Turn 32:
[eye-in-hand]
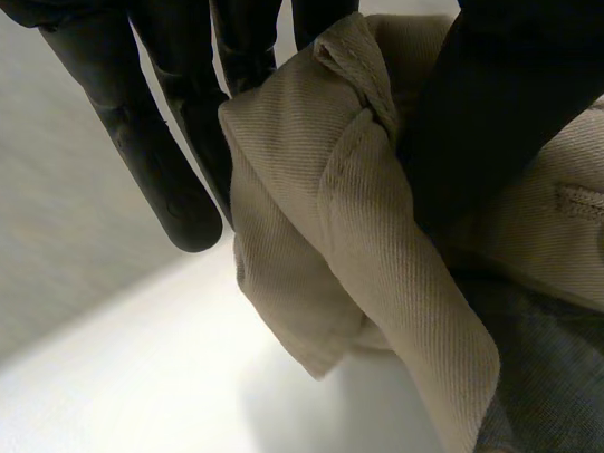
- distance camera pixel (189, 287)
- Pixel (189, 287) sits about 0.565m away.
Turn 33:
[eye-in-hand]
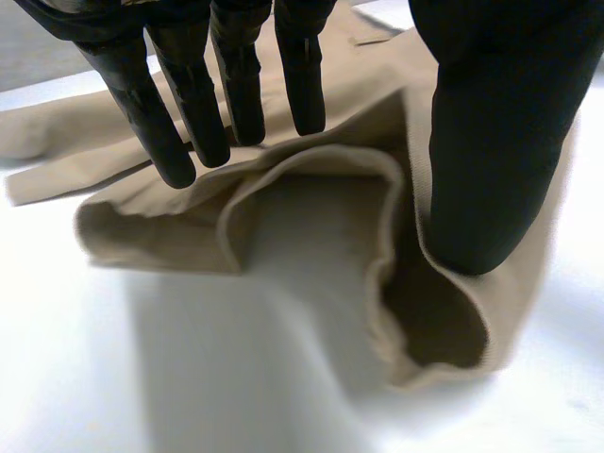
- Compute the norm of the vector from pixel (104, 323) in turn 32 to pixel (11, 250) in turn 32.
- About 0.170m apart.
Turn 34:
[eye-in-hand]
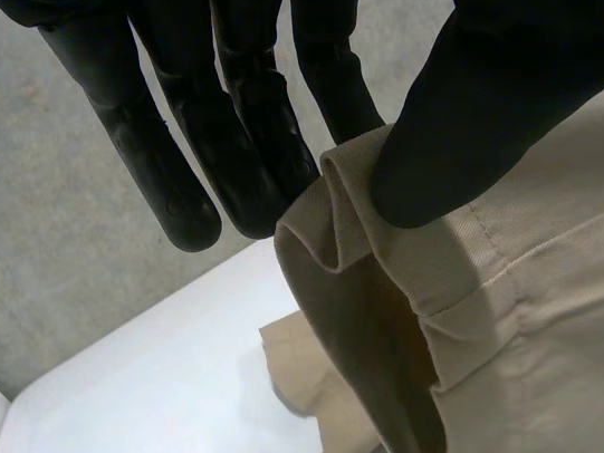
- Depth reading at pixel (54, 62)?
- Around 0.698m.
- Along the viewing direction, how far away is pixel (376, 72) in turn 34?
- Pixel (376, 72) in turn 34 sits about 0.924m away.
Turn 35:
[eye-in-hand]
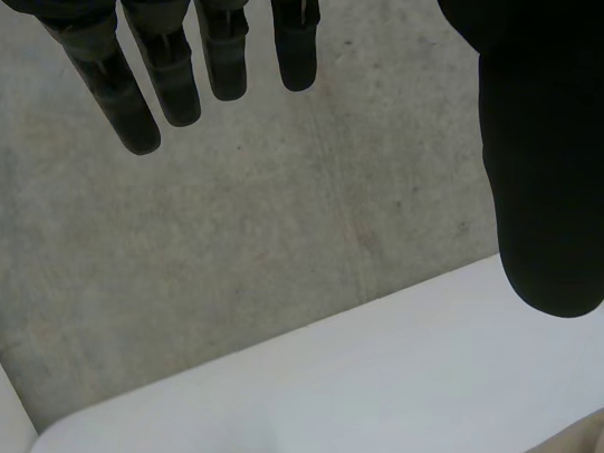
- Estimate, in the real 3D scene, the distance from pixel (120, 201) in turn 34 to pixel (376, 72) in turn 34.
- That's roughly 0.572m.
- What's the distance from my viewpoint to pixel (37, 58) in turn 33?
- About 0.605m.
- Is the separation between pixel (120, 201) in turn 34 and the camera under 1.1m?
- Yes
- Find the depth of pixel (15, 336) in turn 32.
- Depth: 0.627m.
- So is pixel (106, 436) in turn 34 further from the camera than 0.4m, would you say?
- Yes
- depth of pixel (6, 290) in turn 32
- Its depth is about 0.613m.
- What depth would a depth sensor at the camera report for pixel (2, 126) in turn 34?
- Estimated at 0.687m.
